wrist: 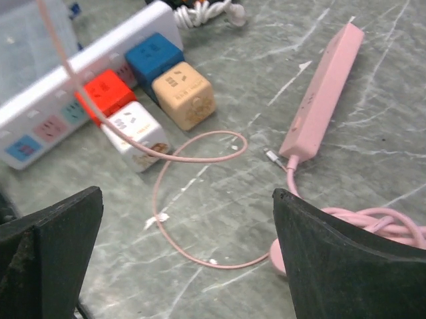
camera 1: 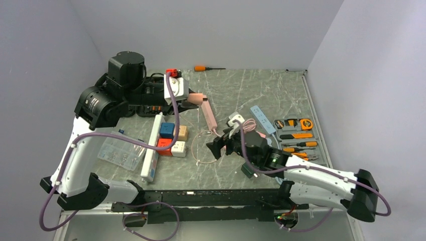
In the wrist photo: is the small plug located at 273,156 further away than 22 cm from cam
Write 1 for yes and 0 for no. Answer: 1
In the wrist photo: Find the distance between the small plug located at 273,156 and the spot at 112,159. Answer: 21.3 cm
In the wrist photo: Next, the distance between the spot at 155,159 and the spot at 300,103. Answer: 20.6 cm
